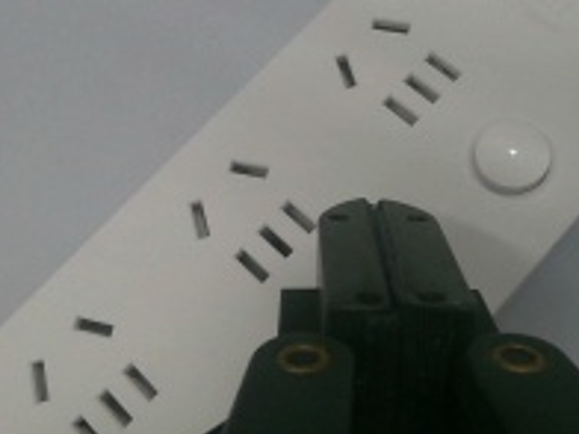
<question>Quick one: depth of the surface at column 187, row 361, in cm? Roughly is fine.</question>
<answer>Approx. 12 cm.</answer>
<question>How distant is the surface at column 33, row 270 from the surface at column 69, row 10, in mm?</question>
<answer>Approx. 75 mm.</answer>
